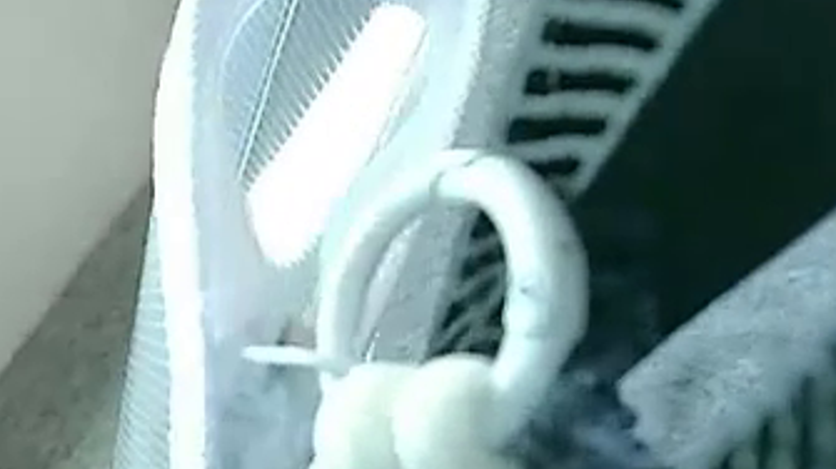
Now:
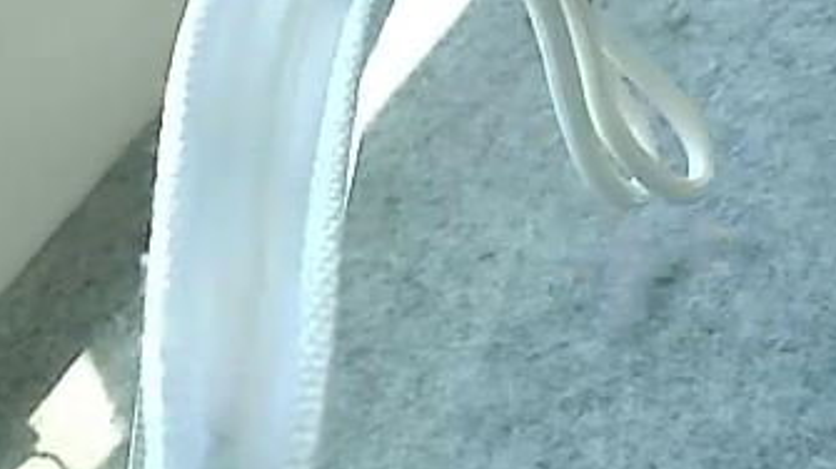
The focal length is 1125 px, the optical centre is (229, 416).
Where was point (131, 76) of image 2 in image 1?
[77, 189]
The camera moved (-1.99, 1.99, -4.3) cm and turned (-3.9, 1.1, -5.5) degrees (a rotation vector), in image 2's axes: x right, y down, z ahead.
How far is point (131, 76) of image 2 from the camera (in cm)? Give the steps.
In image 1: (77, 189)
Lens distortion: small
Without the rotation = (77, 189) rotated by (3.9, -1.1, 5.5) degrees = (79, 93)
Parallax in x = 79 − 131 = -52 px
Pixels from centre = 79 − 229 = -150 px
Depth = (focal length × move right − pixels from centre × move ahead) ÷ parallax = (1125 × (-1.99) − (-150) × (-4.3)) ÷ (-52) = (-2238.75 − 645) ÷ (-52) = -2883.75 ÷ (-52) = 55.5 cm
